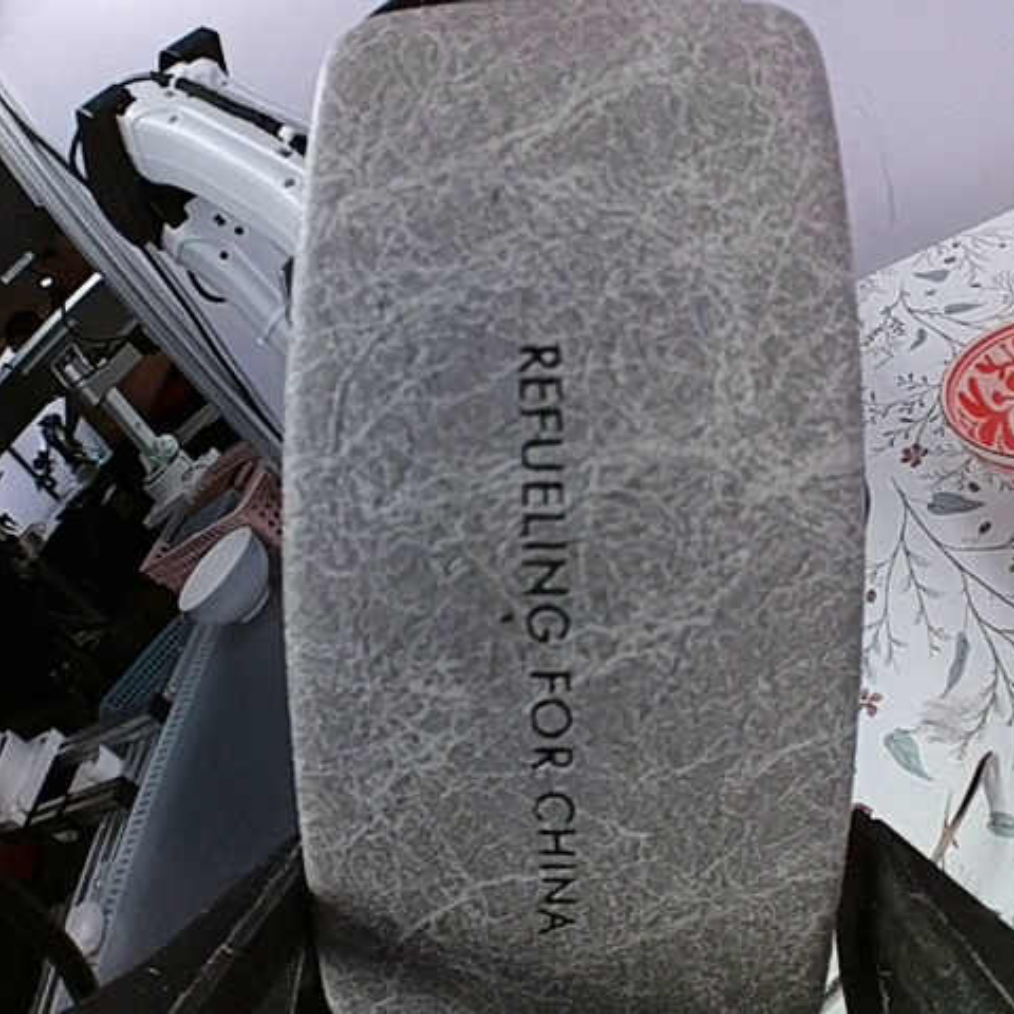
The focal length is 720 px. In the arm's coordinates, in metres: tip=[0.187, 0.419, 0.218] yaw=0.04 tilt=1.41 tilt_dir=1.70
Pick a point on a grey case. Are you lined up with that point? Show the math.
Grey case: at (575, 455)
Where the gripper would land if it went straight down: (585, 871)
Offset right in the image: about 0.029 m
Offset up in the image: about 0.018 m
Image right, in the arm's axes = (cos(yaw), sin(yaw)) = (cos(0.04), sin(0.04)) = (0.999, 0.040)
Image up, in the arm's axes = (-sin(yaw), cos(yaw)) = (-0.040, 0.999)
Move = offset right * image right + offset up * image up = 0.029 * (0.999, 0.040) + 0.018 * (-0.040, 0.999) = (0.028, 0.019) m
New position = tip + move = (0.187, 0.419) + (0.028, 0.019) = (0.215, 0.438) m
Length of the move = sqrt(0.028^2 + 0.019^2) = 0.034 m
Lined up (within 0.02 m)? 0.034 >= 0.02, so no
